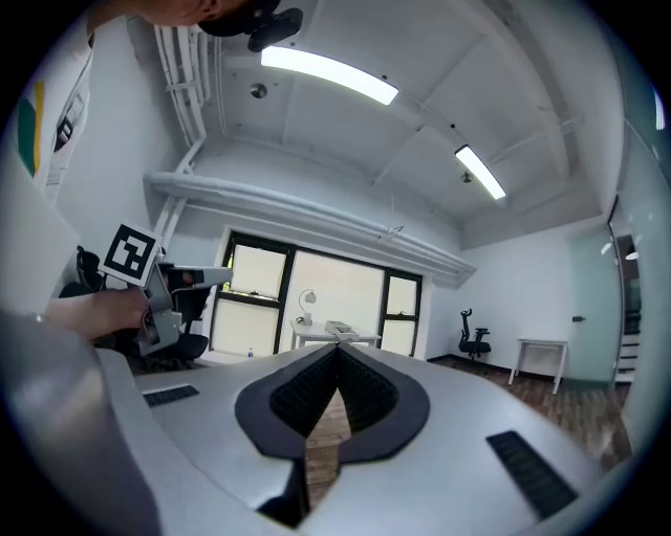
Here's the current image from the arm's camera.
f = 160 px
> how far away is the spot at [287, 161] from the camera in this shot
198.5 cm
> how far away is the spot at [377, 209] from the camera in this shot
240.9 cm
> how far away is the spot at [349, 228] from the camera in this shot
198.0 cm
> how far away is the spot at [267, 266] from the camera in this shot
222.2 cm
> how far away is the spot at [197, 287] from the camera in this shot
18.0 cm
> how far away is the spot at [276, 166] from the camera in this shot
190.9 cm
